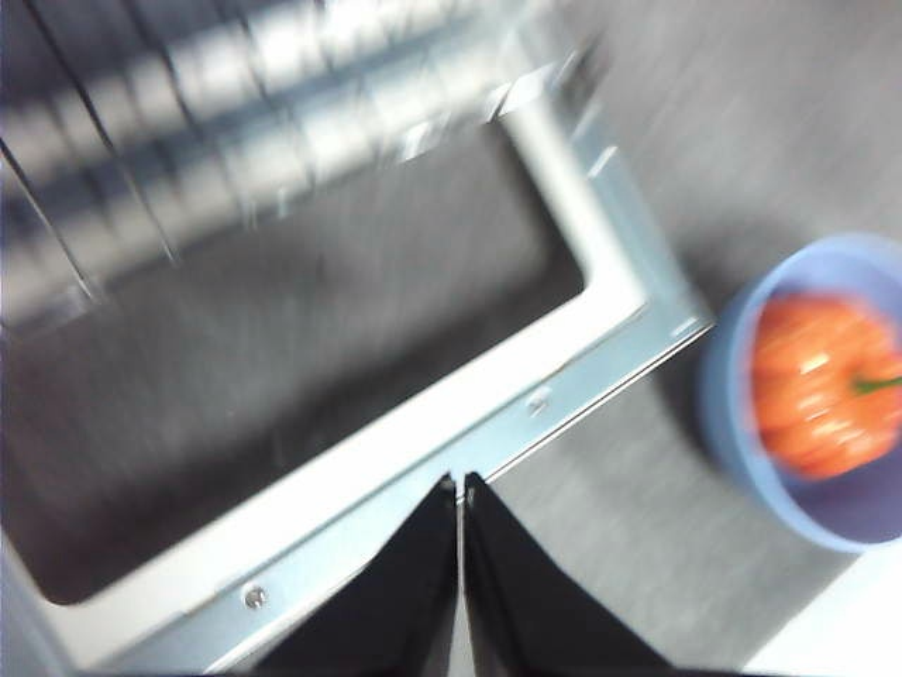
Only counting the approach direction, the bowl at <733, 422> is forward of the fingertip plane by 13.5 cm.
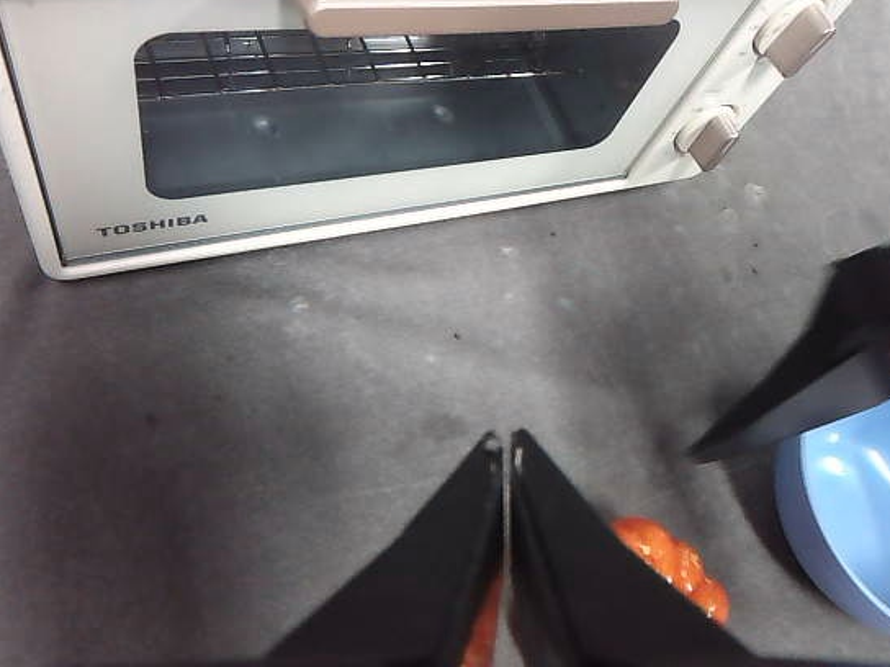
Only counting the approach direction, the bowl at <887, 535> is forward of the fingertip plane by 22.8 cm.
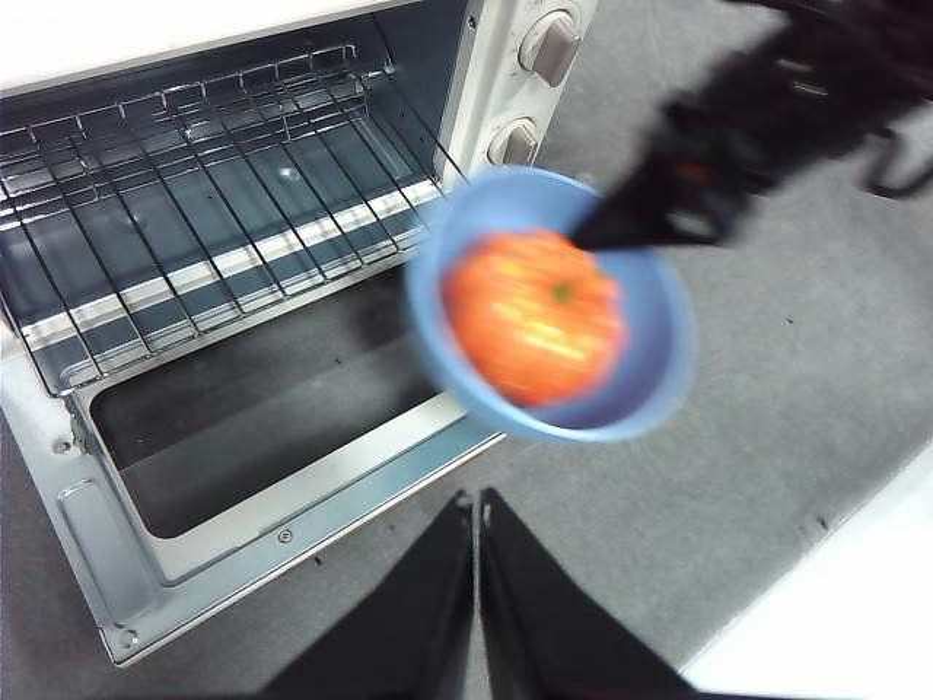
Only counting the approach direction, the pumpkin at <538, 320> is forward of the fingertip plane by 17.4 cm.
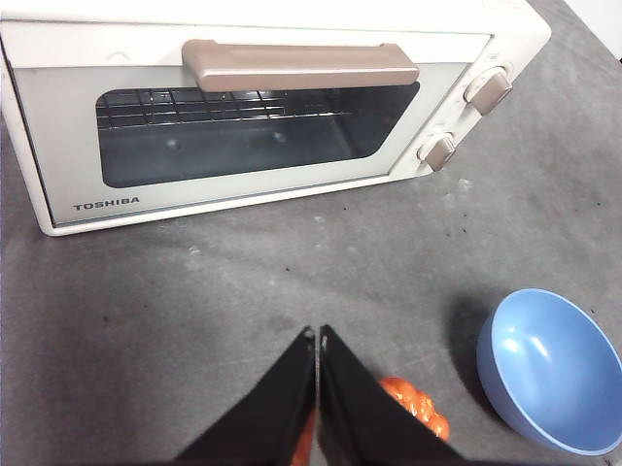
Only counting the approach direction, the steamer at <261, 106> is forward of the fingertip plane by 34.3 cm.
